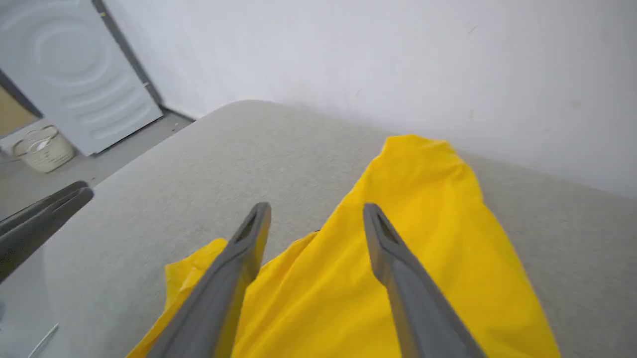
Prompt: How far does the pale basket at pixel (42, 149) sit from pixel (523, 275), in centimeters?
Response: 196.8

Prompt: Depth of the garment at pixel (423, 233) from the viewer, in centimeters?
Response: 22.2

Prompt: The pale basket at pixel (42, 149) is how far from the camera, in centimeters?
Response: 126.2

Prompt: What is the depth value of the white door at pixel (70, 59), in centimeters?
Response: 109.9

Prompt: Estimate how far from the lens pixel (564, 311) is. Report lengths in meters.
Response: 0.173

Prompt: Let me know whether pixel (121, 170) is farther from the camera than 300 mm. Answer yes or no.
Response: yes

